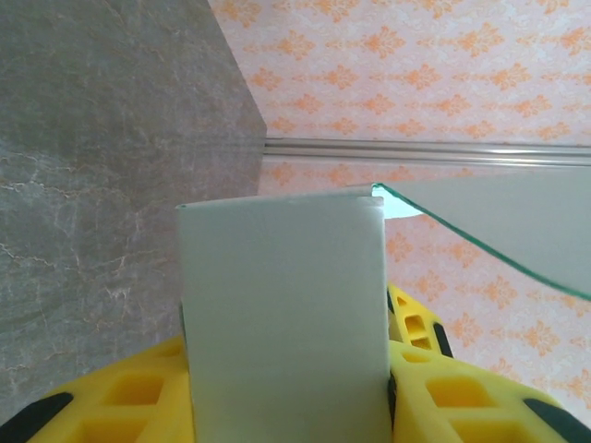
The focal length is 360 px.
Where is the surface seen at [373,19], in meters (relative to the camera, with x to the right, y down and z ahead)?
(0.106, -0.261, 0.465)

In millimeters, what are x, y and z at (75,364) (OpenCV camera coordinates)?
(-170, 112, 284)

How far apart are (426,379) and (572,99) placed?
677 mm

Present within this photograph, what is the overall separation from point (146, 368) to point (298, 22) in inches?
19.94

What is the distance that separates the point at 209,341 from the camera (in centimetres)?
6.9

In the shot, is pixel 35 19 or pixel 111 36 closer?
pixel 35 19

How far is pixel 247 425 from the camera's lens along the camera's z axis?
0.070 metres

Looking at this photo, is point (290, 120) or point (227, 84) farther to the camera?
point (290, 120)

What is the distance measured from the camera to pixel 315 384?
0.069 meters

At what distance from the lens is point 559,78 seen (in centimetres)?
52.1

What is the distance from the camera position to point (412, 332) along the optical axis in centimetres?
21.1

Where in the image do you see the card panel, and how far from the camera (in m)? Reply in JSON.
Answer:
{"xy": [283, 315], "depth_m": 0.068}

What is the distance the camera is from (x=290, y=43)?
52.0 centimetres

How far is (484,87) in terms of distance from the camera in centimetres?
55.8

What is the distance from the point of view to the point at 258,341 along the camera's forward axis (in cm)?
6.9

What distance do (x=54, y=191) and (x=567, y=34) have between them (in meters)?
0.585

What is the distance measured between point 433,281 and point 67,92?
24.67 inches

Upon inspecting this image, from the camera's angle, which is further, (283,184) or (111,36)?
(283,184)
